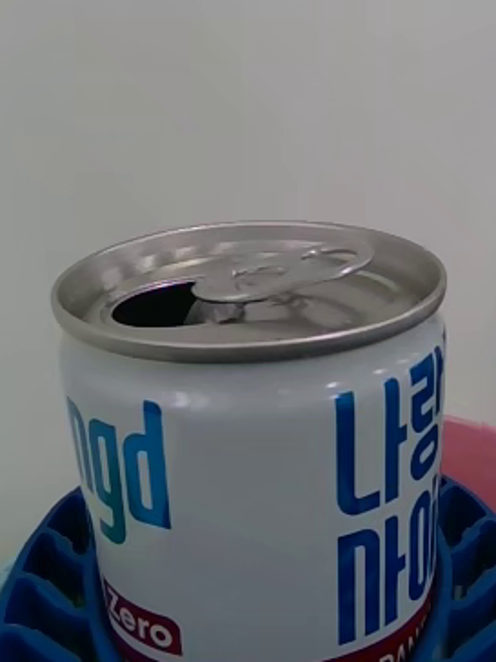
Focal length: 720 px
> Can the camera see the can right now?
yes
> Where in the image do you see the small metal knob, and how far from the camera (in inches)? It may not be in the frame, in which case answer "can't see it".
can't see it
> which one closer to camera, the surface at (427, 28) or the surface at (140, 133)?
surface at (140, 133)
> How far away does the surface at (44, 279) sit from the point where this was shot? In inches, please. Just the number.
12.3
